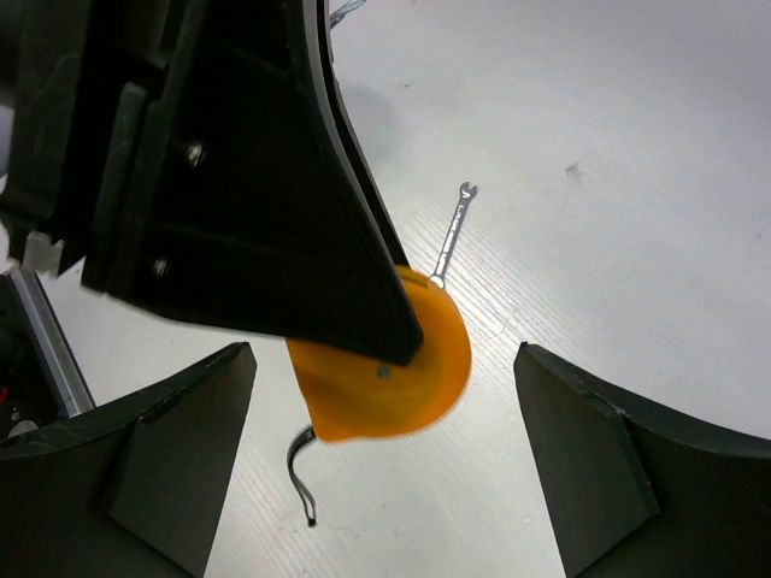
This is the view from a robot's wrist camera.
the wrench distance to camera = 0.411 metres
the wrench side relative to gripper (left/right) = Right
